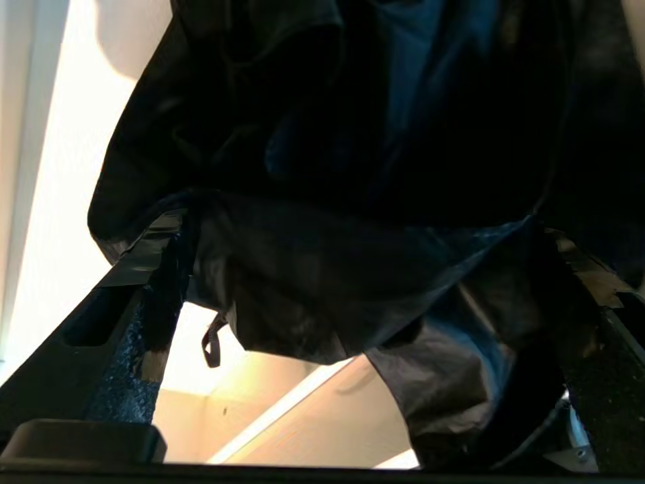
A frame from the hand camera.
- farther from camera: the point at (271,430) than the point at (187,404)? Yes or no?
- no
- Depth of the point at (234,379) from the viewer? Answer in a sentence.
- The range from the camera to the point at (234,379) is 38.6 centimeters.
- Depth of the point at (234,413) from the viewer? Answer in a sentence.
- From the look of it, the point at (234,413) is 37.2 centimeters from the camera.
